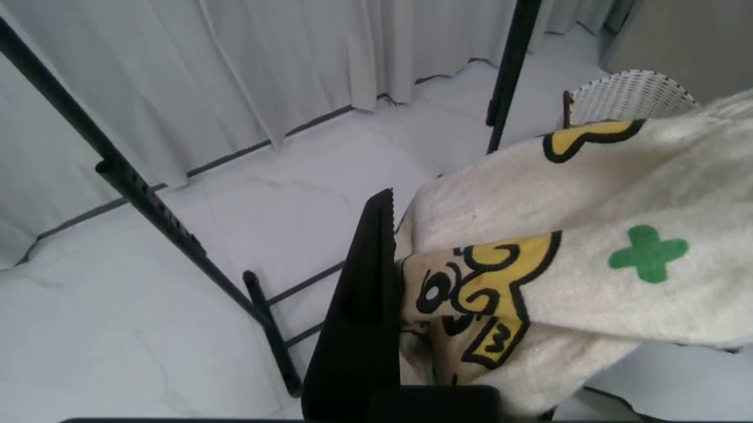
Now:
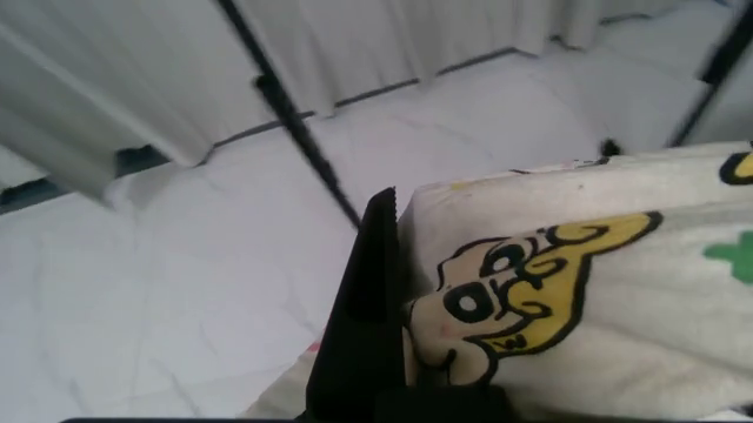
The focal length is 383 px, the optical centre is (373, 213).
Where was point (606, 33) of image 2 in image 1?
[421, 90]
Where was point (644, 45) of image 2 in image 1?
[450, 98]
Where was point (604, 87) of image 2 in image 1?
[428, 133]
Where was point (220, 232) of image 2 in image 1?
[62, 337]
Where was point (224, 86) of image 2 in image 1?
[47, 169]
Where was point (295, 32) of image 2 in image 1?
[132, 106]
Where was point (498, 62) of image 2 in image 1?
[340, 120]
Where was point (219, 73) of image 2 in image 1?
[39, 155]
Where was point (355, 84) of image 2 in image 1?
[206, 151]
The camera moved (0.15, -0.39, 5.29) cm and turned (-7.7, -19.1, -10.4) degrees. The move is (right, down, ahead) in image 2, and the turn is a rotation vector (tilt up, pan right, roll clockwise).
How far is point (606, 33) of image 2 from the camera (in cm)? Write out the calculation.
Match in image 1: (421, 90)
Lens distortion: small
With the camera's turn undone = (421, 90) rotated by (7.7, 19.1, 10.4) degrees = (601, 37)
Disparity in x = 601 - 606 = -5 px, too small to triangulate
Depth: about 134.5 cm
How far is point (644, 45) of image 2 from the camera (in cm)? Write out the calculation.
Match in image 1: (450, 98)
Lens distortion: small
With the camera's turn undone = (450, 98) rotated by (7.7, 19.1, 10.4) degrees = (637, 49)
Disparity in x = 637 - 644 = -7 px, too small to triangulate
Depth: about 128.5 cm
